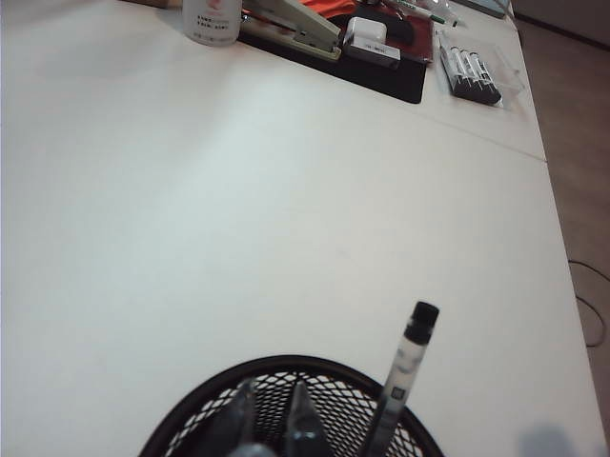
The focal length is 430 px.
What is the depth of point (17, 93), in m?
0.353
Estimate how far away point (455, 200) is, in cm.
40.1
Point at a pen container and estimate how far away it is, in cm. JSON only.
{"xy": [481, 76], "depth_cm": 60.0}
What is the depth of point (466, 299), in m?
0.314
